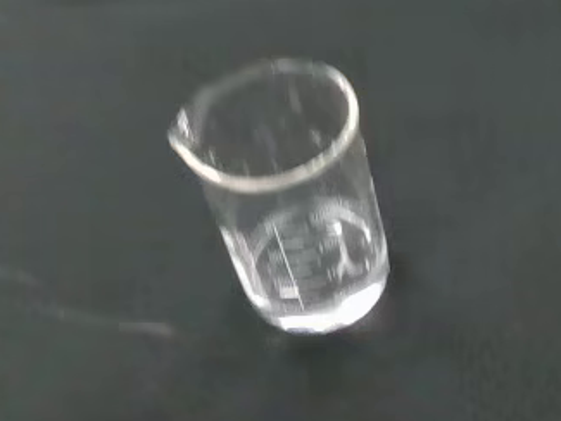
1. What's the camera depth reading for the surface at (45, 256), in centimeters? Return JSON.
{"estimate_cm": 50.6}
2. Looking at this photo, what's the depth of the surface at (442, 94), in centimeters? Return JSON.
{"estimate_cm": 52.1}
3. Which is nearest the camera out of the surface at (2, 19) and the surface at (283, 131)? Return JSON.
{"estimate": "surface at (283, 131)"}
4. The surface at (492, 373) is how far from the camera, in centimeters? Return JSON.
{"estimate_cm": 40.9}
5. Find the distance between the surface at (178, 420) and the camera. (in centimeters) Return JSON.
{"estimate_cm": 42.8}
